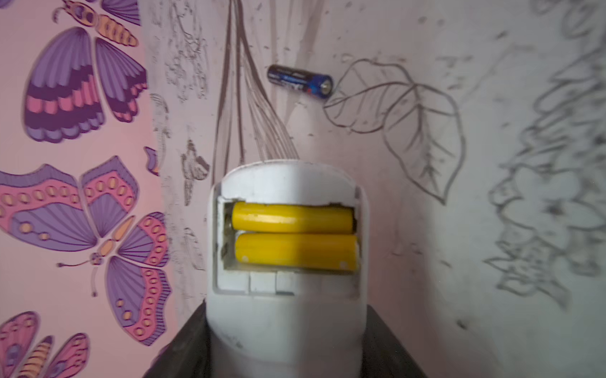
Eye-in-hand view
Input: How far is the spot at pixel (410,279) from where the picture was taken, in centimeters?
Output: 10.1 centimeters
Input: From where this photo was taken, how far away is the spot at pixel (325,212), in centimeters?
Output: 8.3 centimeters
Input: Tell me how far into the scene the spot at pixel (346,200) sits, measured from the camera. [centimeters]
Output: 8.3 centimeters
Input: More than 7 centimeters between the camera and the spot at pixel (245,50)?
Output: Yes
